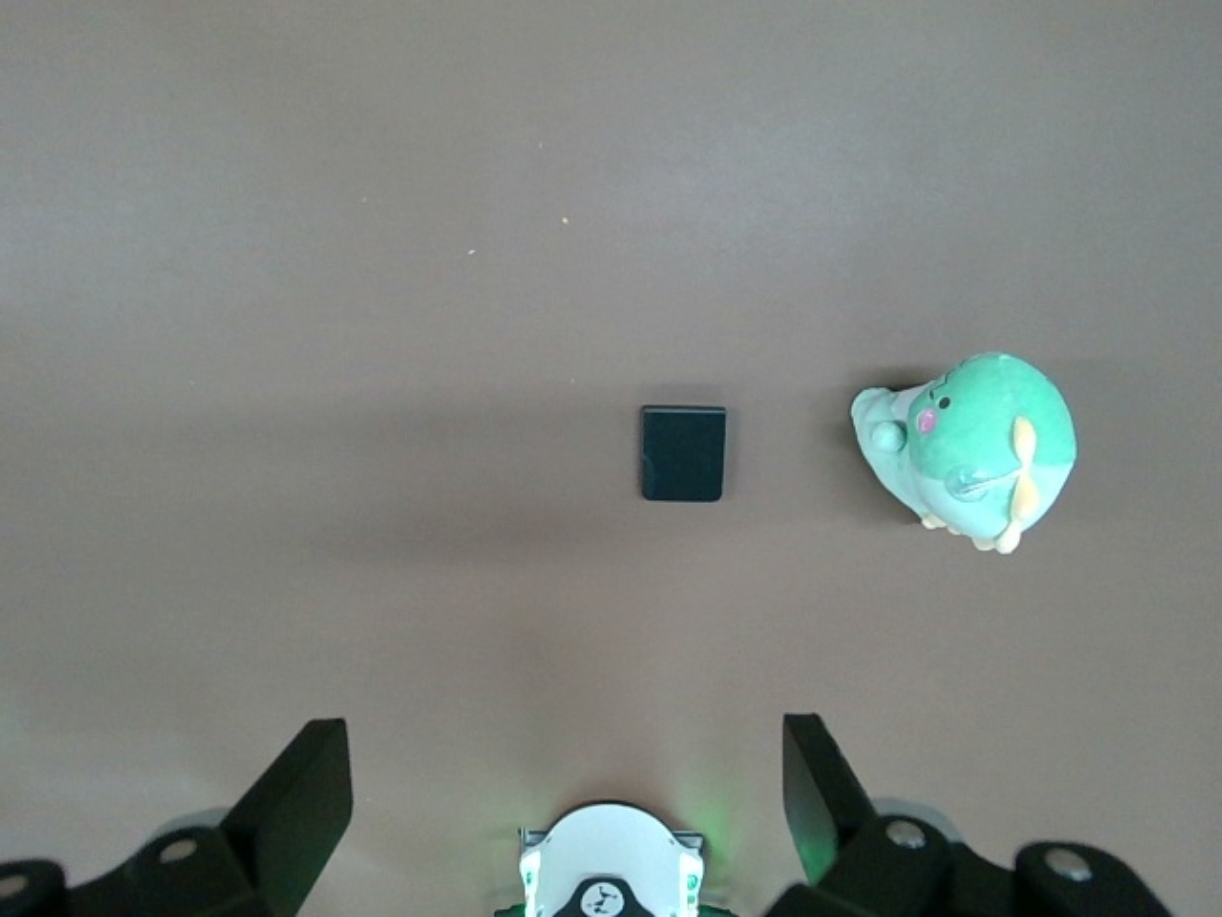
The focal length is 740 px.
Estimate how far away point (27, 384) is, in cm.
67.0
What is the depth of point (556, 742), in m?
0.736
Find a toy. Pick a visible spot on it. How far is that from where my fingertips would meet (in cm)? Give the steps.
Where the fingertips would meet: at (566, 730), depth ~ 16.4 cm
Toy: at (974, 447), depth ~ 47.2 cm
Forward = object depth - fingertip depth = 47.2 - 16.4 = 30.8 cm
Right of the fingertips ~ 24.1 cm
Down from the fingertips ~ -6.8 cm
Total distance = sqrt(forward**2 + right**2 + down**2) = sqrt(30.8**2 + 24.1**2 + (-6.8)**2) = 39.7 cm
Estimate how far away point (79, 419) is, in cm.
67.6
